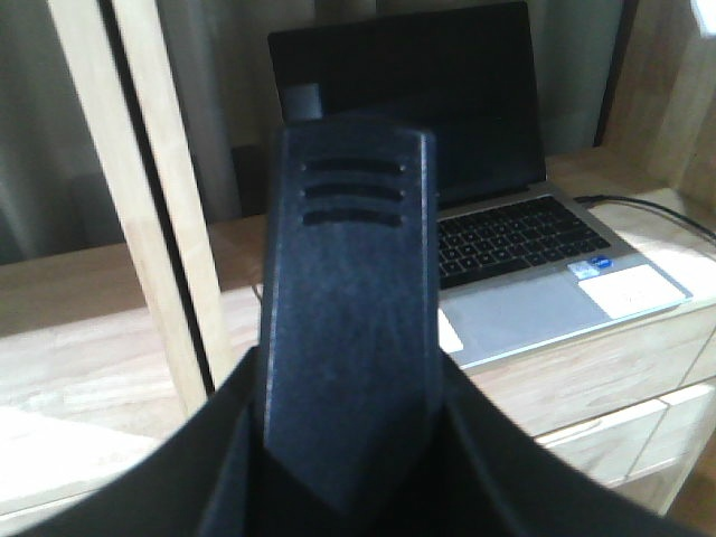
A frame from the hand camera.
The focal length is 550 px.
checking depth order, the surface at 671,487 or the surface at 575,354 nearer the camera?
the surface at 575,354
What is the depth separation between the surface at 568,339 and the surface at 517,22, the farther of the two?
0.159 m
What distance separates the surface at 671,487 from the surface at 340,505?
0.924 m
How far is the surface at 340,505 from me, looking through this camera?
0.080 m
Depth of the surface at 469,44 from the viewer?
0.629 m
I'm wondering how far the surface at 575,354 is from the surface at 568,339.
0.032 m
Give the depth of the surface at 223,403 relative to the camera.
0.087 m
